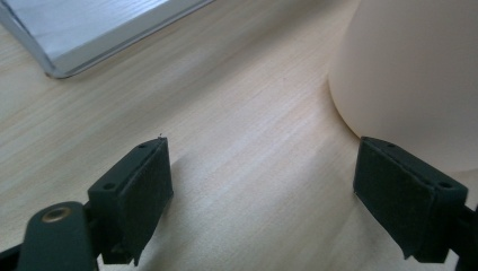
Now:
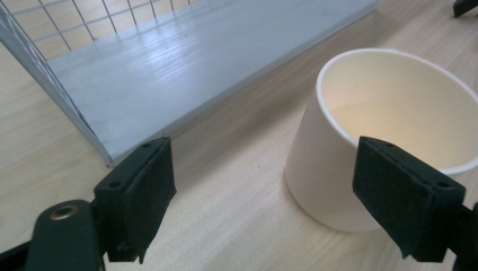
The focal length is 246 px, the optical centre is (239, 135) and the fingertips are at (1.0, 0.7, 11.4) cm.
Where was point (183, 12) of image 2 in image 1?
out of view
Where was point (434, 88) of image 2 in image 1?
out of view
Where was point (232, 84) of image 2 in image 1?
out of view
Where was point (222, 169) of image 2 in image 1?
[229, 84]
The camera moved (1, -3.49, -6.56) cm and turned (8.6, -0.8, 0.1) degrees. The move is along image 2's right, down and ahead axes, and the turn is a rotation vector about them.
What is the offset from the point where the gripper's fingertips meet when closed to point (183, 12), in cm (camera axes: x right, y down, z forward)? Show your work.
Match in image 1: out of view, so can't triangulate
Estimated depth ≈ 30.5 cm
Right of the camera ≈ -7.0 cm
Down from the camera ≈ -15.4 cm
Offset = (right, down, depth) - fingertips = (-7.0, -15.4, 30.5) - (1.0, 0.7, 11.4) = (-8.0, -16.1, 19.1) cm
If I closed now, would that point be between the fingertips? no
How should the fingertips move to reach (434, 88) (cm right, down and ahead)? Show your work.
Match in image 1: out of view, so can't triangulate
Estimated depth ≈ 13.8 cm
Right of the camera ≈ 11.1 cm
Down from the camera ≈ -2.7 cm
Offset = (right, down, depth) - fingertips = (11.1, -2.7, 13.8) - (1.0, 0.7, 11.4) = (10.1, -3.4, 2.4) cm
If I closed now, would that point be between the fingertips? no
